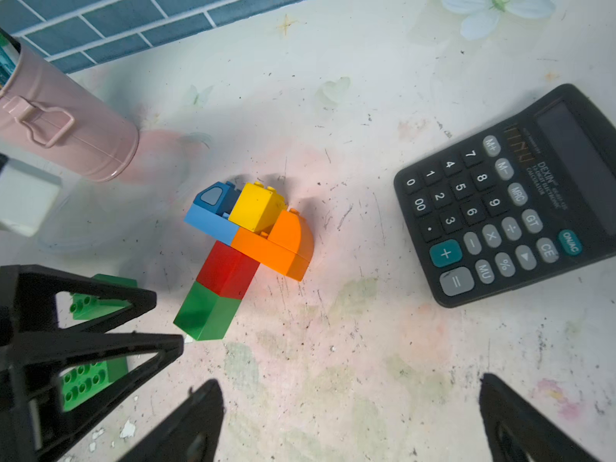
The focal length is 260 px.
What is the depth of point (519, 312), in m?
0.198
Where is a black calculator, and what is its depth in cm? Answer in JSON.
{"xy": [531, 195], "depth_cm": 19.7}
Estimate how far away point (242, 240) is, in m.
0.233
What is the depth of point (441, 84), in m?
0.273
